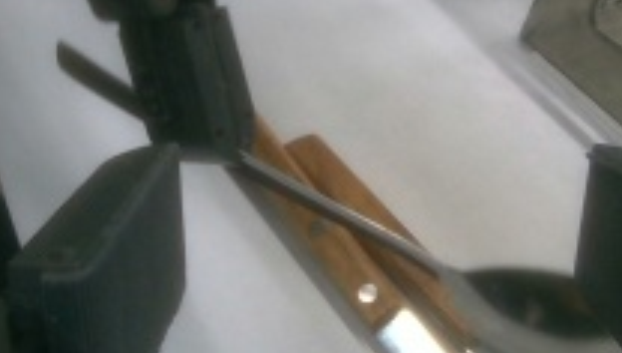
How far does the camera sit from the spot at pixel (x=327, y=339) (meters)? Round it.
0.20 meters
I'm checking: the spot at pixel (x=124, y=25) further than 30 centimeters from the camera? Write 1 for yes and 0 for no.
0
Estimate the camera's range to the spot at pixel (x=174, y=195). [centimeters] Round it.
10 centimeters
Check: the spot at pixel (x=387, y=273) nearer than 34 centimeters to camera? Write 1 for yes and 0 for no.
1
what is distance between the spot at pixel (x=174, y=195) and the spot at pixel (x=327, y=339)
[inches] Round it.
5 inches
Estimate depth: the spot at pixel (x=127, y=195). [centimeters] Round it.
8 centimeters
